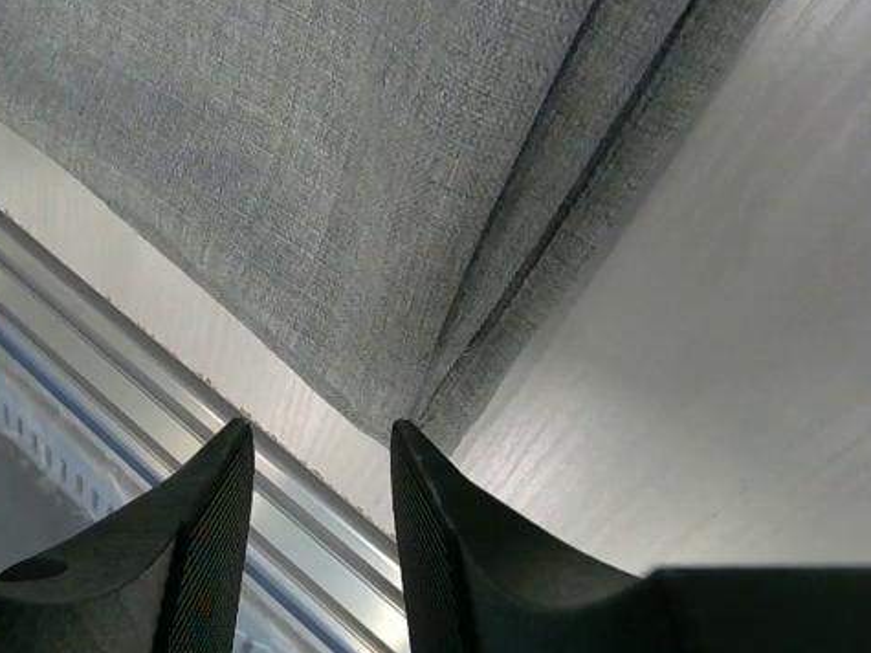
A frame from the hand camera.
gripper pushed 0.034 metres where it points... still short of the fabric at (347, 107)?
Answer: Yes
